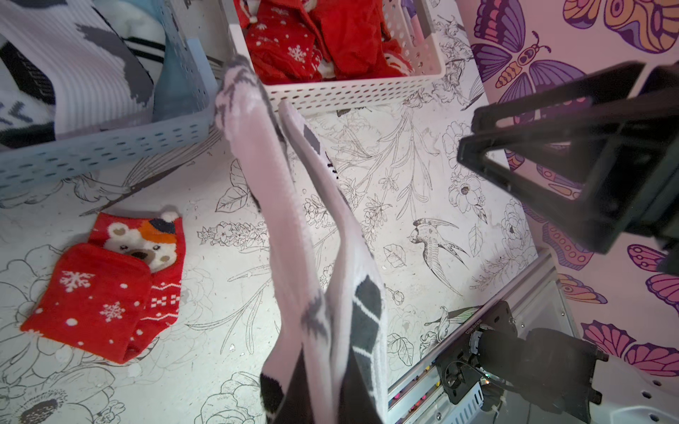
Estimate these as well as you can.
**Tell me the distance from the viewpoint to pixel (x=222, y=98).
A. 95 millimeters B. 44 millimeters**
A.

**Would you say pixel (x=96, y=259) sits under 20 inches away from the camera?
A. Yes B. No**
A.

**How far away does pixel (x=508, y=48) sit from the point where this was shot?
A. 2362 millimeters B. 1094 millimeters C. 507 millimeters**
C.

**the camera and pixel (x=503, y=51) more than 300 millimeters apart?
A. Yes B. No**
A.

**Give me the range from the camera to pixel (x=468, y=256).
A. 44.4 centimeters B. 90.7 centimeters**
A.

